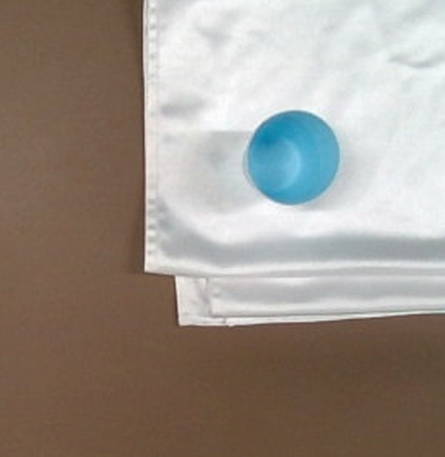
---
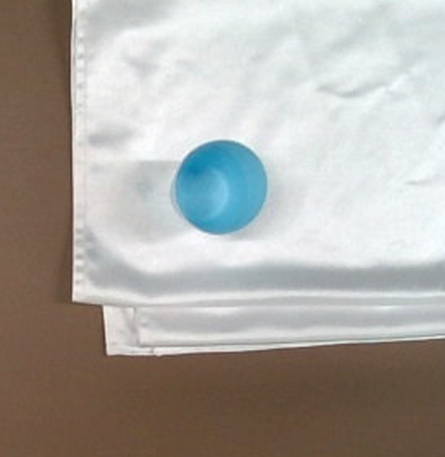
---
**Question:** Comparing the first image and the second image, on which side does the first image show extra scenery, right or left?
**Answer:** left

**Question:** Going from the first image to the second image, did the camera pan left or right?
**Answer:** right

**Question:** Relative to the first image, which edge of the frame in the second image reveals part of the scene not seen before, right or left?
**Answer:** right

